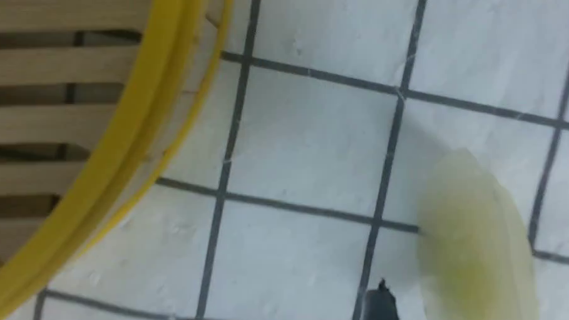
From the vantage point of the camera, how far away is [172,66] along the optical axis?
0.367 ft

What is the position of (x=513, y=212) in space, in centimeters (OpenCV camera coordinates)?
(7.1, 1.6, 17.2)

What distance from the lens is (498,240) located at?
0.16m

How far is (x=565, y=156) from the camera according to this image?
17.5 cm

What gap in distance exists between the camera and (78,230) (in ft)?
0.37

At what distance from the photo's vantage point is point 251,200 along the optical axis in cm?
17.7

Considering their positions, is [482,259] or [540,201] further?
[540,201]

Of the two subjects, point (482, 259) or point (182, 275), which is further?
point (182, 275)

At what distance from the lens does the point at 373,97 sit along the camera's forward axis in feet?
0.57

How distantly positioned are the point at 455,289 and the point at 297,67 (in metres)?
0.08

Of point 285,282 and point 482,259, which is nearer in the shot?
point 482,259

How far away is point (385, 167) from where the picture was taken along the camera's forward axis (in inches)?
6.93

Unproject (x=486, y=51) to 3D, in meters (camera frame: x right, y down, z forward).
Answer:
(0.061, -0.033, 0.173)

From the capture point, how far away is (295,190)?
0.18 m

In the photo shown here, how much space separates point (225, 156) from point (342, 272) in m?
0.05

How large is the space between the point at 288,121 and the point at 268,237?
3.7 centimetres

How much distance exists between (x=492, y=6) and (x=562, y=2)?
2.1 cm

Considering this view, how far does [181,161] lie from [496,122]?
9.8 centimetres

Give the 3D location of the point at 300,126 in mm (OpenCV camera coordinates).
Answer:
(5, -10, 175)

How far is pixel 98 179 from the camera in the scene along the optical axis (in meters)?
0.11
